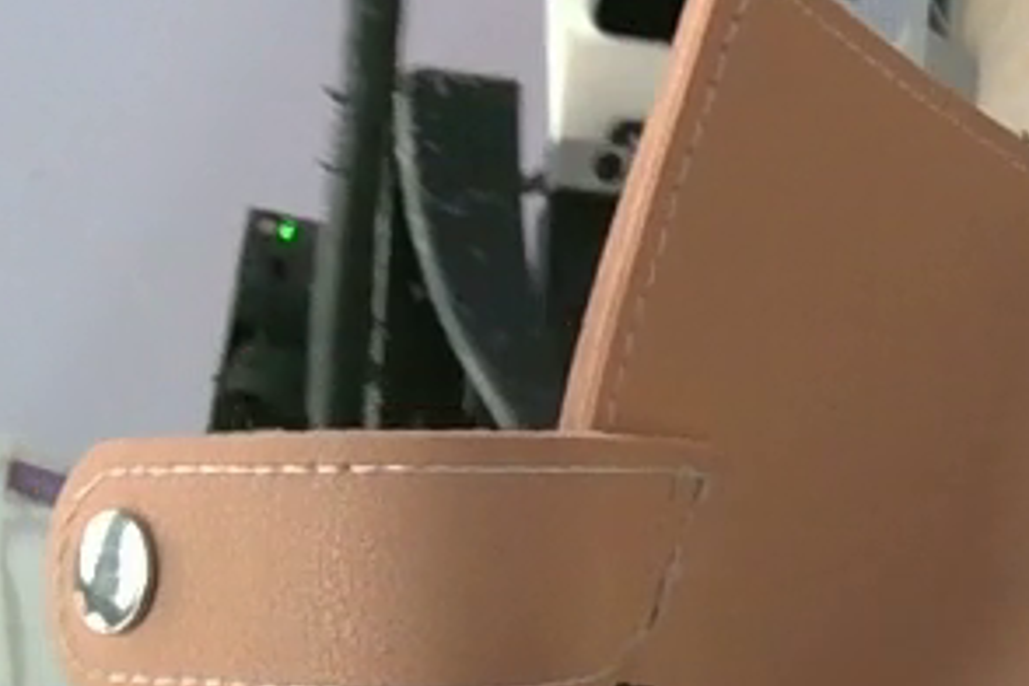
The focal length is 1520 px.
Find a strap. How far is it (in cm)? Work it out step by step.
Position in the image: (334, 579)
Edge pixels: (54, 581), (673, 581)
Apparent size = 673 - 54 = 619 px
Actual size ≈ 4.9 cm
Depth = focal length × actual size / apparent size = 1520 × 4.9 / 619 = 12.0 cm
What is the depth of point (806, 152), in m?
0.131
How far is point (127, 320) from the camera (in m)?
0.727
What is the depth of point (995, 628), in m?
0.163
